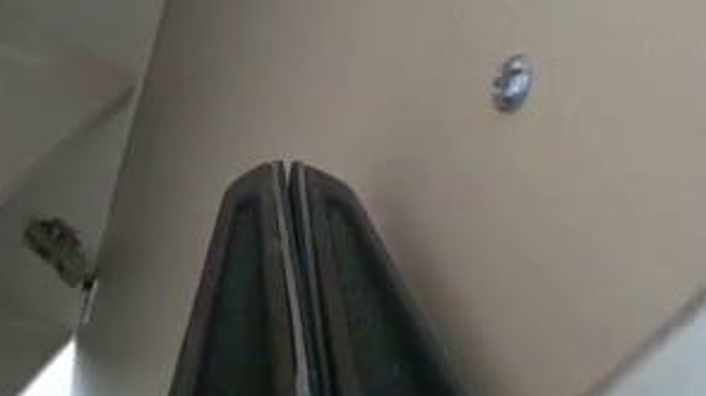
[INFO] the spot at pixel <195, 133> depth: 12.1 in
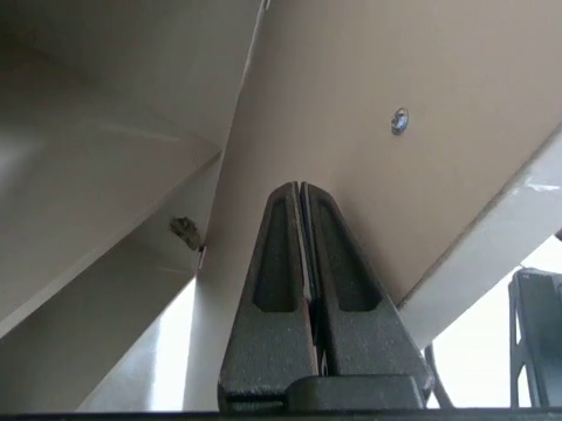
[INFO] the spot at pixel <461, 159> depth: 3.8 in
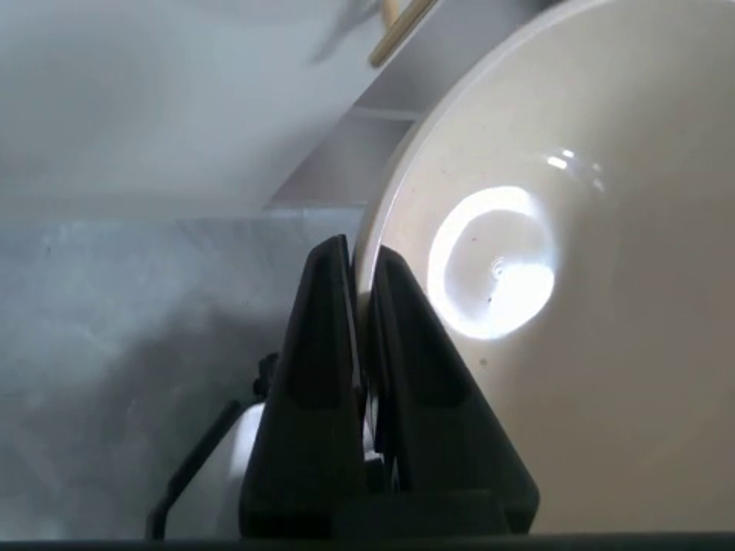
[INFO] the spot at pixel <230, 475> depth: 21.5 in
